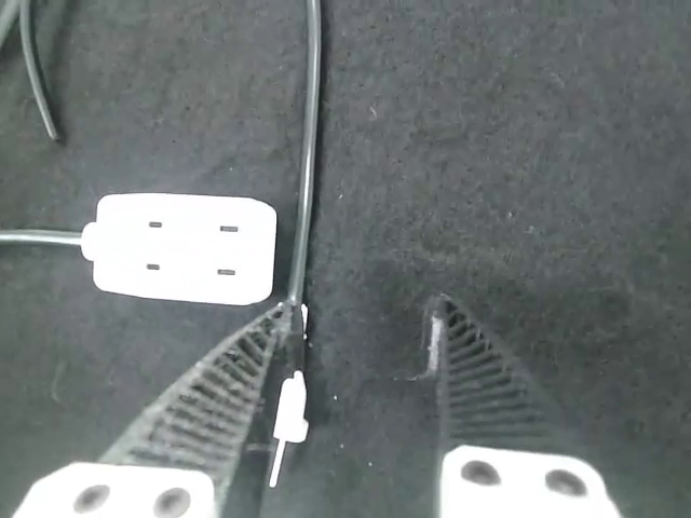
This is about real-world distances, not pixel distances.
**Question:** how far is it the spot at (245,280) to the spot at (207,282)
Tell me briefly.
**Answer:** Best guess: 1.1 cm.

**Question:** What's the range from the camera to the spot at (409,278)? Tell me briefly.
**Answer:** Estimated at 14.7 cm.

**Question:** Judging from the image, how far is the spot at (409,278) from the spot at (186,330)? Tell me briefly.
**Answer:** Roughly 7.0 cm.

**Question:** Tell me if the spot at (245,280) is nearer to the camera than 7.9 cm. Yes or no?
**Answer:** No.

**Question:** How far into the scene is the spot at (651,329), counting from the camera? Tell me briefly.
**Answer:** That's 14.1 cm.

